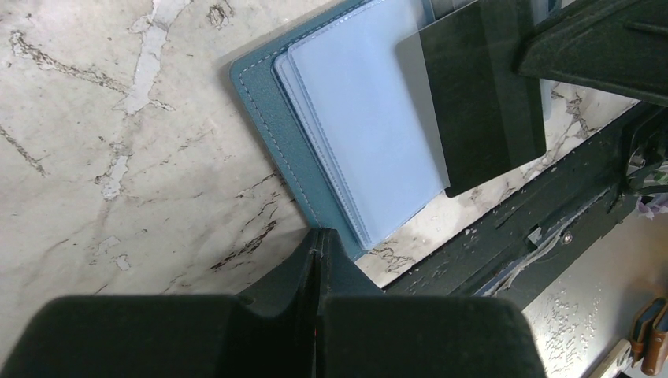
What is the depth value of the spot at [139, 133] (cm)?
The spot at [139, 133] is at a depth of 10.4 centimetres.

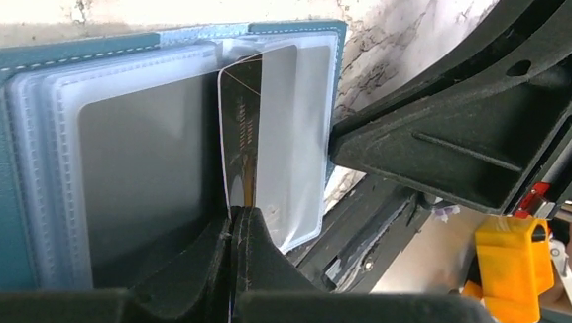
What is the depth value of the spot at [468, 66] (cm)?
The spot at [468, 66] is at a depth of 19.6 centimetres.

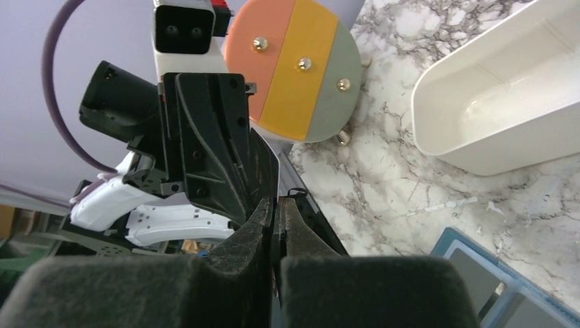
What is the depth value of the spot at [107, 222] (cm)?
The spot at [107, 222] is at a depth of 43.8 centimetres.

